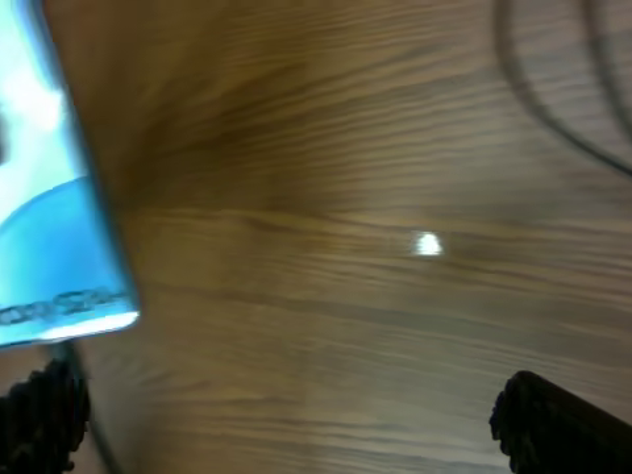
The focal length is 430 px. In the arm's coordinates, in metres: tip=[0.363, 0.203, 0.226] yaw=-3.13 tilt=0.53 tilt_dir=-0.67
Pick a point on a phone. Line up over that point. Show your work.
Phone: at (17, 291)
Where the gripper would land: (438, 254)
Offset right in the picture ≈ -0.121 m
Offset up in the picture ≈ 0.006 m, after correcting for the viewing angle (in raw pixels, the point is below the landing spot)
Picture right, in the arm's axes = (cos(yaw), sin(yaw)) = (cos(-3.13), sin(-3.13)) = (-1.000, -0.012)
Picture up, in the arm's axes = (-sin(yaw), cos(yaw)) = (0.012, -1.000)
Move = offset right · picture right + offset up · picture up = -0.121 · (-1.000, -0.012) + 0.006 · (0.012, -1.000) = (0.121, -0.005) m
Goal = tip + move = (0.363, 0.203) + (0.121, -0.005) = (0.484, 0.198) m
Distance to move = √(0.121² + (-0.005)²) = 0.121 m
Lined up already (within 0.02 m)? 0.121 ≥ 0.02, so no
